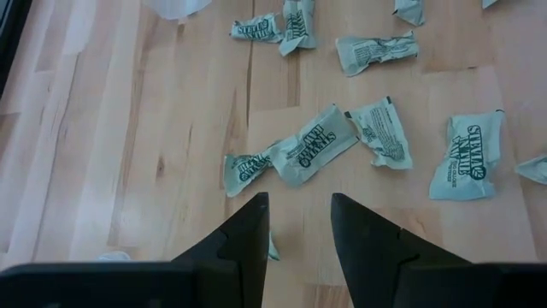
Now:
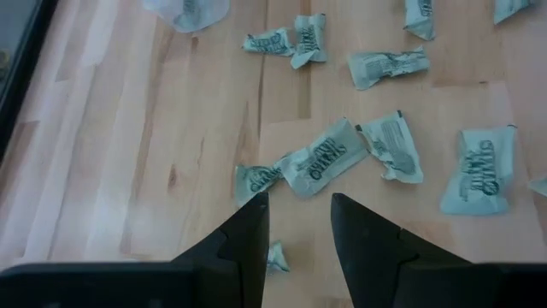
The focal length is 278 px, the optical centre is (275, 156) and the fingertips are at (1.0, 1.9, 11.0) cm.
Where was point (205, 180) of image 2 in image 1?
[193, 169]
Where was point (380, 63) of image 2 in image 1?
[370, 49]
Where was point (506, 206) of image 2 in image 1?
[493, 191]
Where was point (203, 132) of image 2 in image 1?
[191, 121]
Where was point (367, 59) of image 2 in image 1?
[356, 45]
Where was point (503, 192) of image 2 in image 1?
[491, 177]
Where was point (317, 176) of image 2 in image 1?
[306, 164]
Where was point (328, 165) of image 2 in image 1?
[317, 152]
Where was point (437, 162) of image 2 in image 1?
[426, 148]
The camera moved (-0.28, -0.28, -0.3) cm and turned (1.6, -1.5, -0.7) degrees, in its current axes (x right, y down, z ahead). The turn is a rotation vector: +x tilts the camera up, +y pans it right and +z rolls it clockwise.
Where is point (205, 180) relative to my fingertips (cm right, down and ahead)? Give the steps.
In image 1: (193, 169)
Lens distortion: small
With the camera's turn undone = (193, 169) rotated by (-1.6, 1.5, 0.7) degrees = (201, 176)
Shift in x = 201 - 205 = -4 px, too small to triangulate
Depth by eye ≈ 23.6 cm
Right of the camera = (x - centre x) · depth / focal length = (205 - 275) · 23.6 / 278 = -5.9 cm
Down from the camera = (y - centre y) · depth / focal length = (180 - 156) · 23.6 / 278 = 2.0 cm
Offset = (right, down, depth) - fingertips = (-5.9, 2.0, 23.6) - (1.0, 1.9, 11.0) = (-6.9, 0.1, 12.6) cm
If I closed now, would that point be between the fingertips? no
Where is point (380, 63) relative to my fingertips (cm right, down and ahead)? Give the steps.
In image 1: (370, 49)
Lens distortion: small
With the camera's turn undone = (370, 49) rotated by (-1.6, 1.5, 0.7) degrees = (378, 58)
Shift in y = 58 - 63 = -5 px, too small to triangulate
Depth by eye ≈ 20.3 cm
Right of the camera = (x - centre x) · depth / focal length = (380 - 275) · 20.3 / 278 = 7.7 cm
Down from the camera = (y - centre y) · depth / focal length = (63 - 156) · 20.3 / 278 = -6.8 cm
Offset = (right, down, depth) - fingertips = (7.7, -6.8, 20.3) - (1.0, 1.9, 11.0) = (6.7, -8.7, 9.3) cm
If I closed now, would that point be between the fingertips? no
